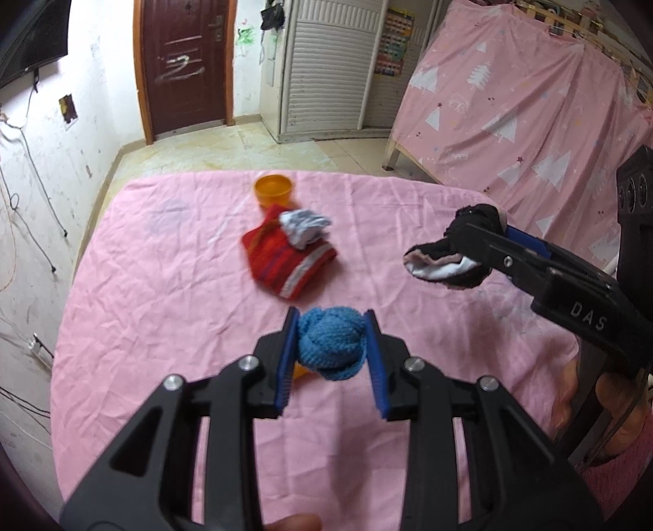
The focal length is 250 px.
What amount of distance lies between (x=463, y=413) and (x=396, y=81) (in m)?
2.506

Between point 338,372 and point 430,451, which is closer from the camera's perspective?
point 430,451

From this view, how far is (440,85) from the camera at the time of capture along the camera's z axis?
1.162 m

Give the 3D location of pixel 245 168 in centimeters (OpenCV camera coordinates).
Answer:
(-59.2, -62.2, 160.1)

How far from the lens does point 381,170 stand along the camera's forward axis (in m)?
1.820

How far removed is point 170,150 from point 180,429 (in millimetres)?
2313

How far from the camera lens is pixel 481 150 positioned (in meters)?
1.113

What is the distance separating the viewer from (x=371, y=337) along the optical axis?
97mm

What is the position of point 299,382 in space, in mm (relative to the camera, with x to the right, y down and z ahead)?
(-21, 83, 152)

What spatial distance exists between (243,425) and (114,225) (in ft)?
0.920

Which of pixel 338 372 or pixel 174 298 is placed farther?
pixel 174 298

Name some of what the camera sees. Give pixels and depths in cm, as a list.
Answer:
- red striped knit (285, 261): 18.9 cm
- blue knitted ball (330, 346): 9.5 cm
- orange bowl (273, 190): 25.5 cm
- pink sheet (163, 286): 17.7 cm

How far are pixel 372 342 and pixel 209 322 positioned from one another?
0.427 ft

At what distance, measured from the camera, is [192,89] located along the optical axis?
1.626m

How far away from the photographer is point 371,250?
23.8 centimetres

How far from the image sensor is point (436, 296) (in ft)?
0.704

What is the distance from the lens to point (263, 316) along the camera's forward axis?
0.179 meters

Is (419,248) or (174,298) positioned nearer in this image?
(419,248)
